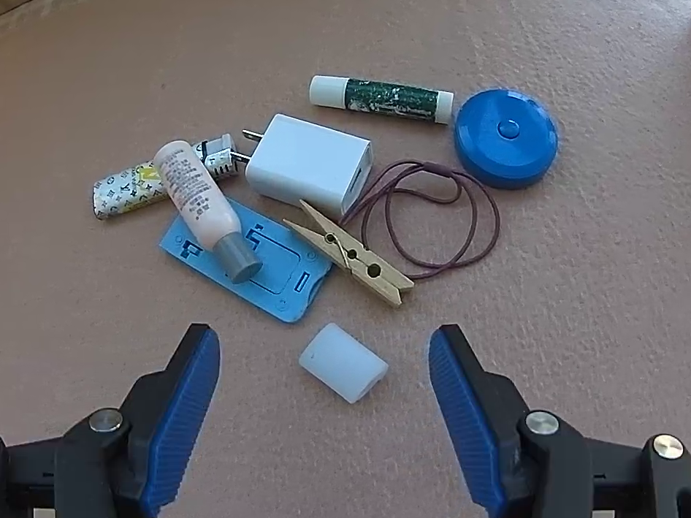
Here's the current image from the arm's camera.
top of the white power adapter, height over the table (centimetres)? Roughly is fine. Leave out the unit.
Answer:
2
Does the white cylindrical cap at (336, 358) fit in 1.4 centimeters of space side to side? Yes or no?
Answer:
No
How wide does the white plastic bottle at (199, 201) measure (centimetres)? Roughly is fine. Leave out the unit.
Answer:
2
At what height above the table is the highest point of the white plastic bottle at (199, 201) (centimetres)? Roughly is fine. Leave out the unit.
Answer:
3
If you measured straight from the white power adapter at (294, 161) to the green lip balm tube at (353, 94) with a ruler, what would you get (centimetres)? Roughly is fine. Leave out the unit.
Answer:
5
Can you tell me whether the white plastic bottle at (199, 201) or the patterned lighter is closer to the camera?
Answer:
white plastic bottle
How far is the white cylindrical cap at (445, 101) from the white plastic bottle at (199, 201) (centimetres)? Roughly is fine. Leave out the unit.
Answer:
12
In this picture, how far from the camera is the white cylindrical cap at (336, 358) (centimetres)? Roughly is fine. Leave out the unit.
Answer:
17
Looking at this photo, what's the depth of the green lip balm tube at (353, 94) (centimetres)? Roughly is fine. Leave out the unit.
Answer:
21
